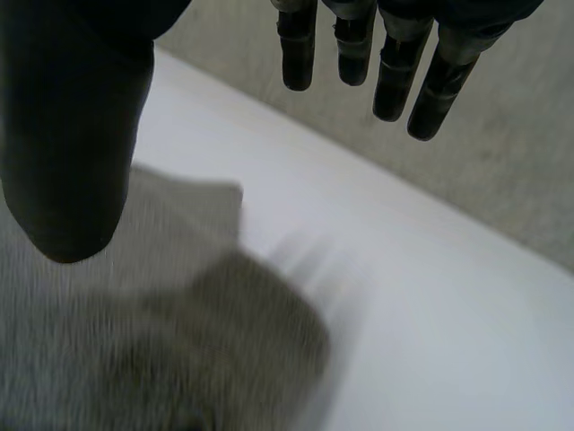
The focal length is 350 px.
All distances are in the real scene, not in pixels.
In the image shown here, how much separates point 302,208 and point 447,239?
0.238m

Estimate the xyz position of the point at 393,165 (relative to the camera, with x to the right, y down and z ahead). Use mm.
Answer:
(204, -87, 657)

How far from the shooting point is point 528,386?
1.096ft

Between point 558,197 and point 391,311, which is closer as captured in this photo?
point 391,311

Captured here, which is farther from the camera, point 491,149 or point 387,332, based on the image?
point 491,149

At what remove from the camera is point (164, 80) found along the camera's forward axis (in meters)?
0.614

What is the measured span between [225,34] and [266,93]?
0.478ft

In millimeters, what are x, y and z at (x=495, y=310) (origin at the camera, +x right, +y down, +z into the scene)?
(246, 114, 408)

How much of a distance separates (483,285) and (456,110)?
0.973ft

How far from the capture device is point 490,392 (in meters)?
0.311

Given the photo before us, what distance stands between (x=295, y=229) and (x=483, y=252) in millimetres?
322

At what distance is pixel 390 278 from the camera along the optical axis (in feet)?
1.244

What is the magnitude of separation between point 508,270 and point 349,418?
15.06 inches

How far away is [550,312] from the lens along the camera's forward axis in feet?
1.482

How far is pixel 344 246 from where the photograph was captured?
1.294 ft

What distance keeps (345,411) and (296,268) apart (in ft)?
0.428

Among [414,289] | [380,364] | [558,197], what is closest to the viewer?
[380,364]

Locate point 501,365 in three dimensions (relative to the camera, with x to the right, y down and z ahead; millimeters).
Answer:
(212, 149, 340)

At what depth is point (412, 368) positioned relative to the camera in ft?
0.985

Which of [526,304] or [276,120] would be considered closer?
[526,304]

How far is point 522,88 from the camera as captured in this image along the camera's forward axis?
0.535 metres

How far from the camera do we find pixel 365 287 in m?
0.355

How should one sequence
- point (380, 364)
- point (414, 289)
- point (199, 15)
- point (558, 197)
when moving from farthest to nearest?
point (199, 15), point (558, 197), point (414, 289), point (380, 364)
